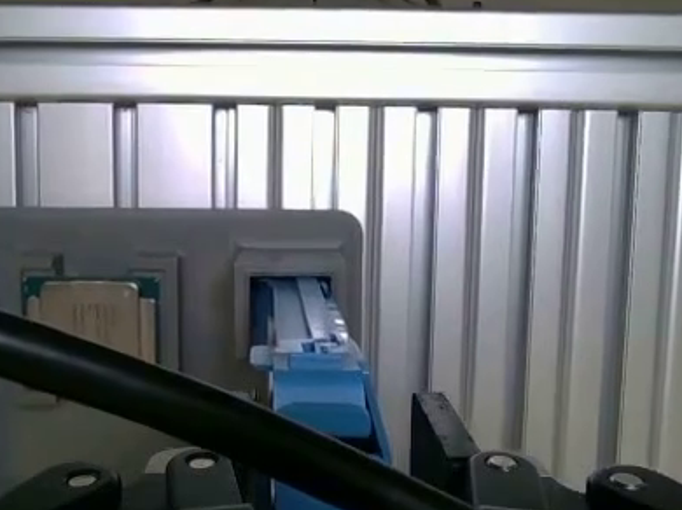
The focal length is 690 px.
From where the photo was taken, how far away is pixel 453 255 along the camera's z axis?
283 mm

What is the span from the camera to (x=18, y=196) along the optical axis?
0.869 feet

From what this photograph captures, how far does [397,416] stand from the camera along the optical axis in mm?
288

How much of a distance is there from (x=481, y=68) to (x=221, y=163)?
4.35 inches

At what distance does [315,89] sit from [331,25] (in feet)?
0.086

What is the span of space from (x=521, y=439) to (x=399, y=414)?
0.172 ft

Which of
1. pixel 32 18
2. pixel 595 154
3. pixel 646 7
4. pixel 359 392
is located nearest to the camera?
pixel 359 392

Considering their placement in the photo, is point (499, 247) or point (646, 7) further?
point (646, 7)

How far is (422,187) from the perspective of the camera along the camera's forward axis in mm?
279

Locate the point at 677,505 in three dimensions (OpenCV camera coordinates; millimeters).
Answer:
(46, 34, 98)

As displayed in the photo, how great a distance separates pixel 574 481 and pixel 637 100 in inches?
6.27

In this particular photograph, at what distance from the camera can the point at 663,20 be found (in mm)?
280

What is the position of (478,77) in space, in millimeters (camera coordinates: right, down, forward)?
(54, -71, 277)

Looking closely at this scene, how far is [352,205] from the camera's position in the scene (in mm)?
277

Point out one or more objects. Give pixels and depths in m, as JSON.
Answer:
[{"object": "disk", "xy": [320, 409], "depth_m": 0.112}, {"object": "holder", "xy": [102, 245], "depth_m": 0.262}]

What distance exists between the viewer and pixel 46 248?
260 mm

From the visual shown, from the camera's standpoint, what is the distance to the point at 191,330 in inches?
10.56

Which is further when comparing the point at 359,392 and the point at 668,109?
the point at 668,109
